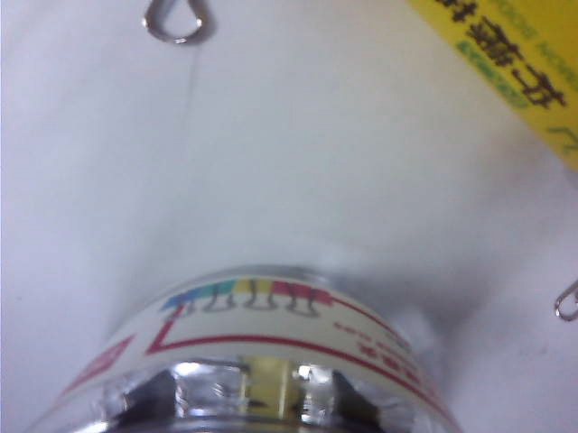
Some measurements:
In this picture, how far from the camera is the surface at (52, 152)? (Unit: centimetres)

I'd estimate 10.7cm.

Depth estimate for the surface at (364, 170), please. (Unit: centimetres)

It's about 10.7cm away.

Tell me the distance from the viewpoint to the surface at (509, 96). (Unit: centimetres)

Estimated at 8.3cm.

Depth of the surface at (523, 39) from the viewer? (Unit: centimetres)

6.5cm or so.

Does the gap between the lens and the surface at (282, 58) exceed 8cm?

Yes

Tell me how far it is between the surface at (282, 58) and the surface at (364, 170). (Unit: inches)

~1.4in

